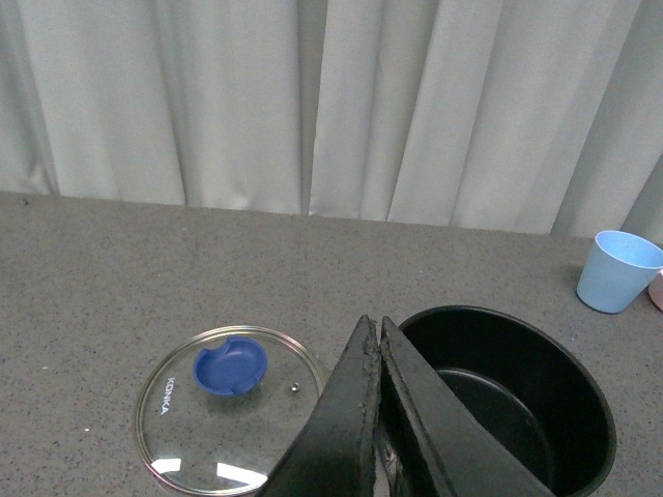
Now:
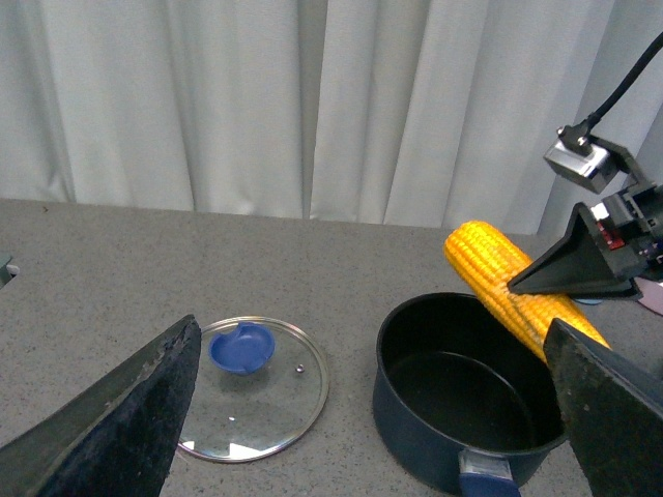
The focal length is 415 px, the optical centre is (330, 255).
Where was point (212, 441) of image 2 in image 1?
[197, 471]
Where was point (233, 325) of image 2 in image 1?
[223, 336]
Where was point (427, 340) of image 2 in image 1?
[435, 355]
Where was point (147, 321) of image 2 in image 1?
[130, 329]
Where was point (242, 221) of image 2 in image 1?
[237, 216]
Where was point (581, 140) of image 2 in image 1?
moved
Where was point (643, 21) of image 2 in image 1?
out of view
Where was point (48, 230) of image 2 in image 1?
[27, 225]
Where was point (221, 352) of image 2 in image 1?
[207, 371]
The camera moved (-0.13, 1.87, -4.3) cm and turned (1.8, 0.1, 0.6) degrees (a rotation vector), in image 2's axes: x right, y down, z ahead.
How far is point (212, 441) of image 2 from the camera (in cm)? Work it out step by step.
Same point in image 1: (197, 471)
Lens distortion: small
Without the rotation = (197, 471) rotated by (-1.8, -0.1, -0.6) degrees = (196, 489)
Shift in y = 489 - 441 = 48 px
Pixels from centre = 489 - 255 = 234 px
Depth = (focal length · move down - pixels from centre · move ahead) / shift = (415 · 1.87 - 234 · (-4.3)) / 48 = (776.05 - (-1006.2)) / 48 = 1782.25 / 48 = 37.1 cm
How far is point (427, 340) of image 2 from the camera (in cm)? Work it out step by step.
Same point in image 1: (435, 355)
Lens distortion: small
Without the rotation = (435, 355) rotated by (-1.8, -0.1, -0.6) degrees = (436, 368)
Shift in y = 368 - 340 = 28 px
Pixels from centre = 368 - 255 = 113 px
Depth = (focal length · move down - pixels from centre · move ahead) / shift = (415 · 1.87 - 113 · (-4.3)) / 28 = (776.05 - (-485.9)) / 28 = 1261.95 / 28 = 45.1 cm
